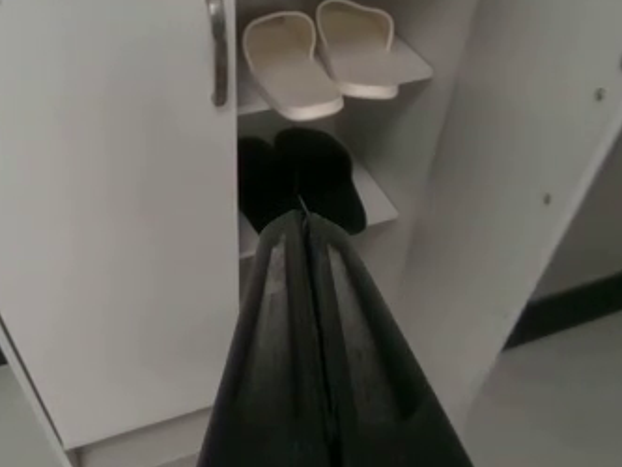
depth reading for pixel (107, 71) (m) = 0.441
pixel (146, 154) distance from pixel (228, 226) (m) = 0.132
depth excess of pixel (200, 393) over pixel (146, 154) (m) = 0.302
distance pixel (520, 344) to pixel (391, 105) (m) = 0.589
pixel (548, 47) → pixel (107, 71) length (m) = 0.369
closest between pixel (228, 226) and pixel (520, 344) = pixel (228, 226)
pixel (548, 47) z distance from camera (m) = 0.550
